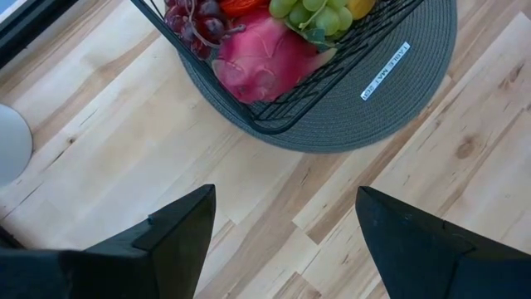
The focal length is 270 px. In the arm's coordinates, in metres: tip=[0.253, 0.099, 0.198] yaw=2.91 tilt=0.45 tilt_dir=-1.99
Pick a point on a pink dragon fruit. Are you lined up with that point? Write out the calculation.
Pink dragon fruit: at (265, 61)
Going straight down, the gripper lands at: (260, 183)
Offset right in the picture ≈ -0.001 m
Offset up in the picture ≈ 0.112 m
Picture right, in the arm's axes = (cos(yaw), sin(yaw)) = (cos(2.91), sin(2.91)) = (-0.973, 0.230)
Picture up, in the arm's axes = (-sin(yaw), cos(yaw)) = (-0.230, -0.973)
Move = offset right · picture right + offset up · picture up = -0.001 · (-0.973, 0.230) + 0.112 · (-0.230, -0.973) = (-0.025, -0.109) m
New position = tip + move = (0.253, 0.099) + (-0.025, -0.109) = (0.228, -0.010) m
Length of the move = √((-0.025)² + (-0.109)²) = 0.112 m
Lined up (within 0.02 m)? 0.112 ≥ 0.02, so no
